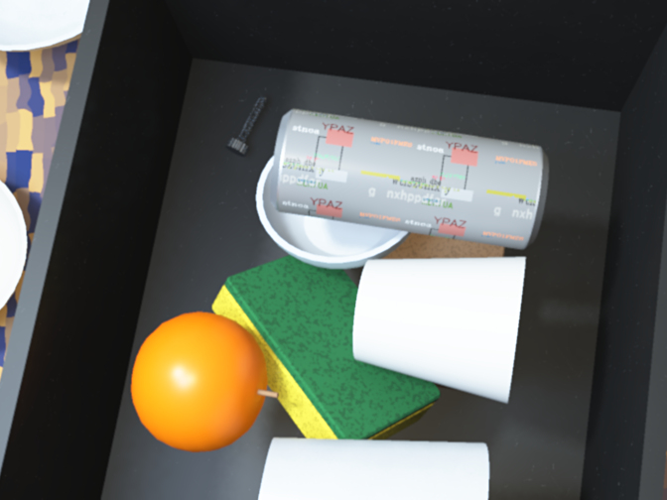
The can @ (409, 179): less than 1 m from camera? yes
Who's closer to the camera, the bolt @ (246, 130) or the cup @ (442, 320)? cup
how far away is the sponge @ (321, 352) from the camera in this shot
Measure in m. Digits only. 0.544
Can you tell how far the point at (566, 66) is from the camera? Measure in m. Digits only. 0.620
